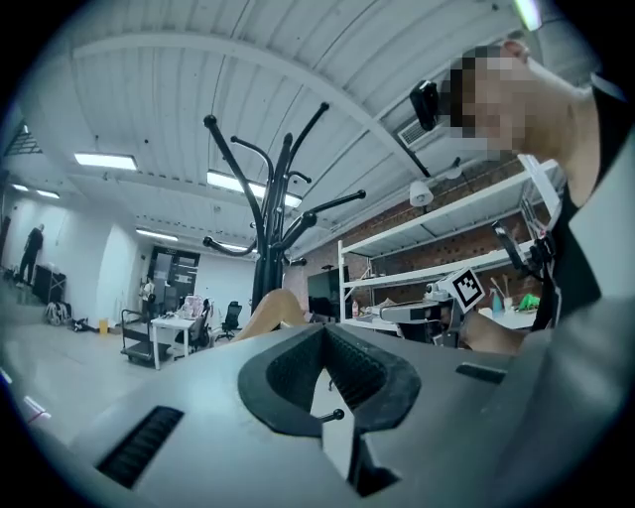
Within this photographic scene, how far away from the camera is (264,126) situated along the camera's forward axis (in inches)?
48.54

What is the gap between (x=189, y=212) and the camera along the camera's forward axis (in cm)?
261.5

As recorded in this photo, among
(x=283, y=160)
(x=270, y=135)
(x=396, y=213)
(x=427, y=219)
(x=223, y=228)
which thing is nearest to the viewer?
(x=283, y=160)

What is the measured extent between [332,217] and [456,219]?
89.01 inches

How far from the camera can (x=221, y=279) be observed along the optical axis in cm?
448.6

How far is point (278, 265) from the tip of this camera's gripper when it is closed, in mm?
177

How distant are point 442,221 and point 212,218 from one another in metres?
3.981

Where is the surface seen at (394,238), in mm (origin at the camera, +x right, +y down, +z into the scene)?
(779, -145, 1455)

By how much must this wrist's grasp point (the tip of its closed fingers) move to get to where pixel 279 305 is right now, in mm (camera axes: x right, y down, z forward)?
(-65, 22, 95)

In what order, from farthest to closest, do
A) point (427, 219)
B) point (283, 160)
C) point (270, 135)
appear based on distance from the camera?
point (270, 135) > point (427, 219) > point (283, 160)

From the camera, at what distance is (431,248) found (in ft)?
4.884

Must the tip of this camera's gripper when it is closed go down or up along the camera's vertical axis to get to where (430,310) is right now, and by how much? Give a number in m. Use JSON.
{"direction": "down", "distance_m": 0.046}

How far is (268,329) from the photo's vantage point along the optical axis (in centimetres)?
18.4

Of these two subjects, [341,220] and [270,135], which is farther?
[341,220]

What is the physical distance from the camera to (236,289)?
4.655 meters

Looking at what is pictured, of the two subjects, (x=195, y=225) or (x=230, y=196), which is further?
(x=195, y=225)

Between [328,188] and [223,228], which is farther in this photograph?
[223,228]

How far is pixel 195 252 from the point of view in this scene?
4.293 metres

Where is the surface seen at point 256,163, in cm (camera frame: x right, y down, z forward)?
(-81.4, -116.1, 168.9)

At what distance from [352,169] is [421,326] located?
6.708 feet

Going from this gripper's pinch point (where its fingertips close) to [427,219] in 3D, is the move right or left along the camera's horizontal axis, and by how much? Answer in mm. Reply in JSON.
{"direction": "right", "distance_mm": 879}

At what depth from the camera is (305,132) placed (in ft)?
1.011

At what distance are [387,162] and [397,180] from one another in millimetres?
389

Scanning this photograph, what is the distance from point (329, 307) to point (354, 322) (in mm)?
855

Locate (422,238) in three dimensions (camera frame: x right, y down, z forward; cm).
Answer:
(114.3, -15.5, 147.0)

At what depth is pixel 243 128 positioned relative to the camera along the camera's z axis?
121.5cm

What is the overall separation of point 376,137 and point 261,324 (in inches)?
76.10
